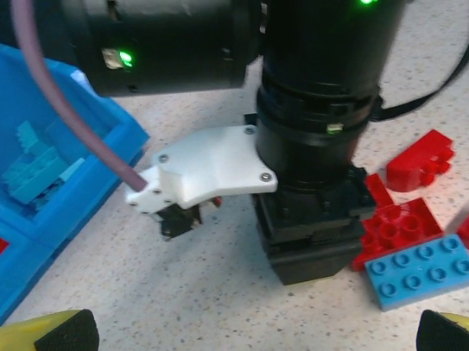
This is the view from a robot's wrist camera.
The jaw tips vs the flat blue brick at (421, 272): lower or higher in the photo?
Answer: lower
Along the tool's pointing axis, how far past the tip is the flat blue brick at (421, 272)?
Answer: 11.0 cm
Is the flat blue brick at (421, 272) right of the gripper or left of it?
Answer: right
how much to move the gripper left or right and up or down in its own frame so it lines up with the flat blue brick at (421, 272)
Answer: right 10.7 cm, then down 6.5 cm
